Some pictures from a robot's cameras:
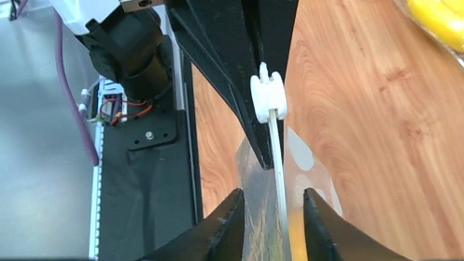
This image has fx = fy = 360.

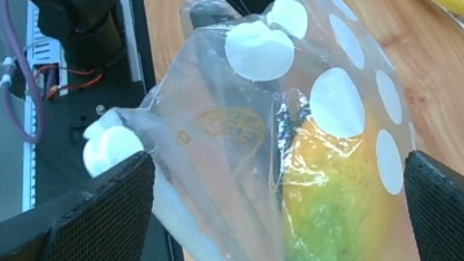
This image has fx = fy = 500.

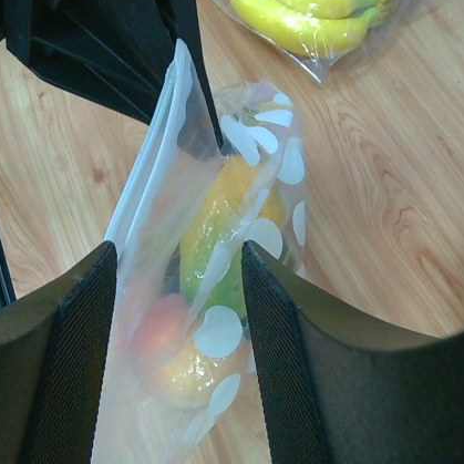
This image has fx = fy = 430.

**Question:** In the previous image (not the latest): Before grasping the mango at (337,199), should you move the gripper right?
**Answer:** Yep

